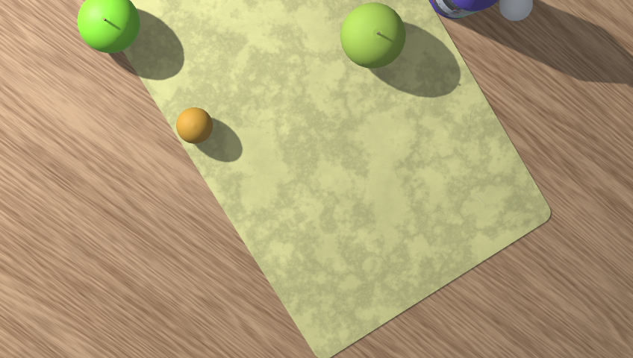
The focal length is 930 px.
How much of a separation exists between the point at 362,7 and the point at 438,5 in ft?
0.32

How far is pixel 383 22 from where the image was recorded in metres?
1.05

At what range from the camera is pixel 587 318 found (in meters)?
1.18

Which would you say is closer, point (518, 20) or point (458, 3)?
point (458, 3)

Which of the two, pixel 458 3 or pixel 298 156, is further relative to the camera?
pixel 298 156

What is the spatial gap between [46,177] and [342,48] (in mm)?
382

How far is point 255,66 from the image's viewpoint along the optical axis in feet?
3.65

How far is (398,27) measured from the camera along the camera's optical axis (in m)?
1.06

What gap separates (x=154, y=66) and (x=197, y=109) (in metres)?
0.08

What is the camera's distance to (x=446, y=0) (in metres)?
1.05

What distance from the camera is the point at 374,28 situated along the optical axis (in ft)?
3.45

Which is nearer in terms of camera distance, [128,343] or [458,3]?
[458,3]

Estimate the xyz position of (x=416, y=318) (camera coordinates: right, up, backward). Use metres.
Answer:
(0.125, -0.174, -1.156)

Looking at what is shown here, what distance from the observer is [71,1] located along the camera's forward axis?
1087 millimetres

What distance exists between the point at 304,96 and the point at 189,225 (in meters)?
0.21

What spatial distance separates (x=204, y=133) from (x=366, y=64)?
0.20m

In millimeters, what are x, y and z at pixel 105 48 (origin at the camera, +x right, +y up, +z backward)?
(-238, 147, -1046)

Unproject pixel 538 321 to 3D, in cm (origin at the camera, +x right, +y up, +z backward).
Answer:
(28.0, -17.9, -117.1)

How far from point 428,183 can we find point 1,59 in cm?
52.9

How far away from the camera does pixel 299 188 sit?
1128 millimetres

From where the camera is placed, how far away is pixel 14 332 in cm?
111.1
